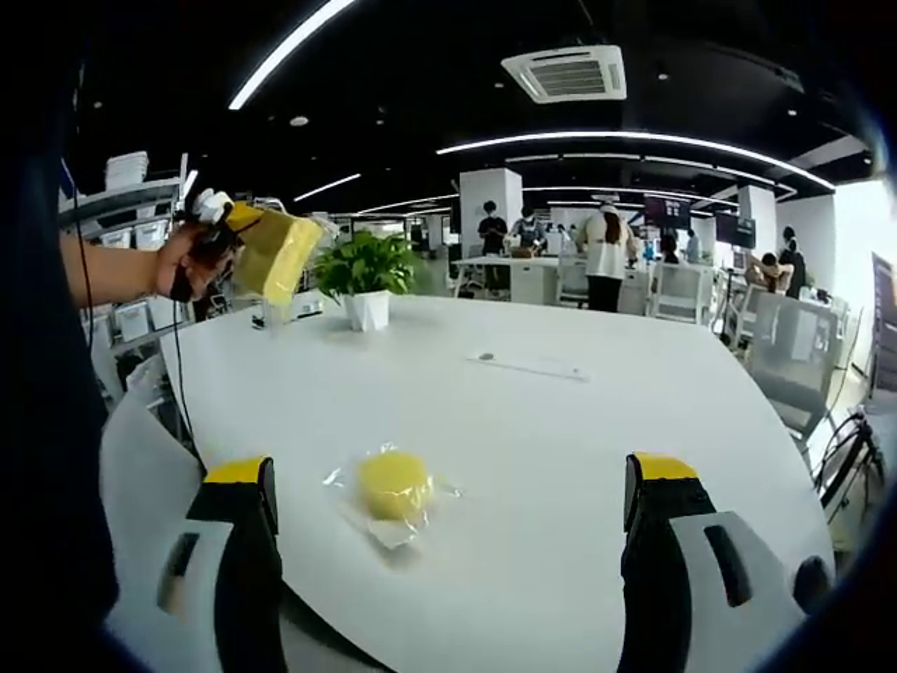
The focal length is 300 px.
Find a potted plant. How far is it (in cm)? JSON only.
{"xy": [369, 267], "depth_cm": 86.5}
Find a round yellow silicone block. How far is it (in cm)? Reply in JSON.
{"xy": [394, 480], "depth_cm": 28.1}
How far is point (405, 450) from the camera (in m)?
0.386
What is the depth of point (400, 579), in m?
0.196
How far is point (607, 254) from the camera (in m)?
2.322
